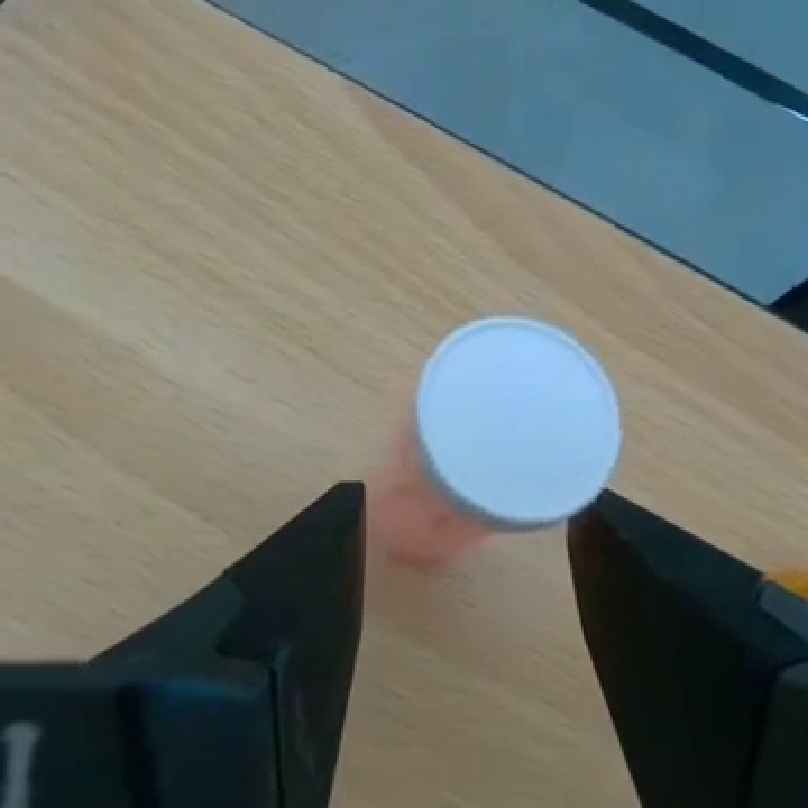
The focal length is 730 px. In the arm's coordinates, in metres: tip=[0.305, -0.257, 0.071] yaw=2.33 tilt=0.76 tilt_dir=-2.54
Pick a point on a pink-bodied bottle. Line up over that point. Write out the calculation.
Pink-bodied bottle: at (501, 458)
Going straight down, the gripper lands at: (470, 525)
Offset right in the picture ≈ -0.002 m
Offset up in the picture ≈ 0.002 m
Picture right, in the arm's axes = (cos(yaw), sin(yaw)) = (cos(2.33), sin(2.33)) = (-0.688, 0.725)
Picture up, in the arm's axes = (-sin(yaw), cos(yaw)) = (-0.725, -0.688)
Move = offset right × picture right + offset up × picture up = -0.002 × (-0.688, 0.725) + 0.002 × (-0.725, -0.688) = (0.000, -0.003) m
Target = tip + move = (0.305, -0.257) + (0.000, -0.003) = (0.305, -0.260) m
Length of the move = √(0.000² + (-0.003)²) = 0.003 m
Lined up to begin with (within 0.02 m)? 0.003 < 0.02, so yes
